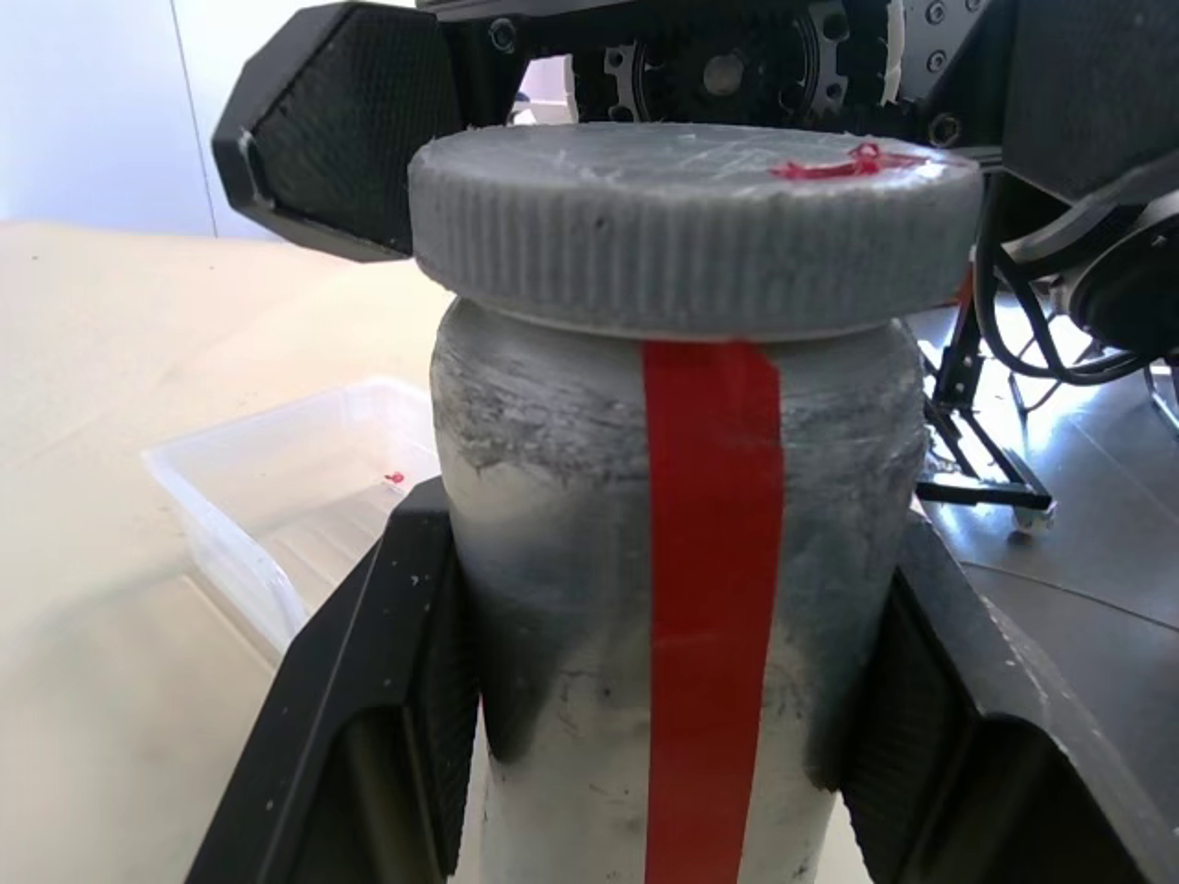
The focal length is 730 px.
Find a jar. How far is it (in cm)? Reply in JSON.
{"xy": [673, 553], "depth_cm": 5.8}
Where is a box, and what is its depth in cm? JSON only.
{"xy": [297, 505], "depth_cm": 29.9}
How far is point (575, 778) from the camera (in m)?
0.07
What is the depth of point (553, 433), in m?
0.06
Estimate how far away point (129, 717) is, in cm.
20.5
